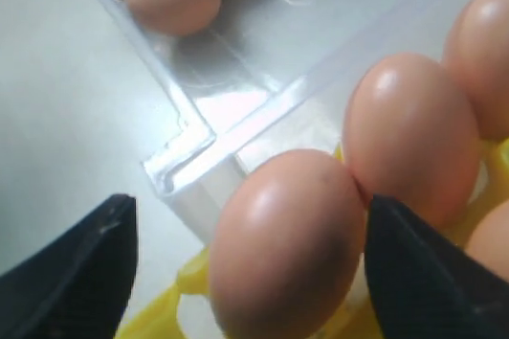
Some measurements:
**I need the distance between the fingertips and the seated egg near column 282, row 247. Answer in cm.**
0.9 centimeters

